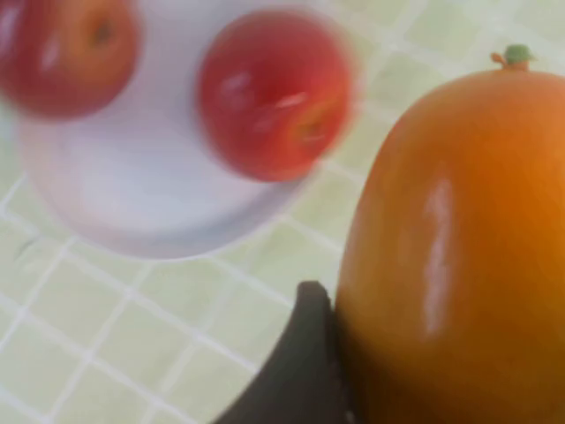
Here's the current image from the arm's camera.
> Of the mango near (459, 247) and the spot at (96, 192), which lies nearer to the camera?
The nearer one is the mango near (459, 247).
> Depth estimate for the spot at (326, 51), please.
Depth: 260 millimetres.
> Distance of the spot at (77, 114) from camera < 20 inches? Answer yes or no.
yes
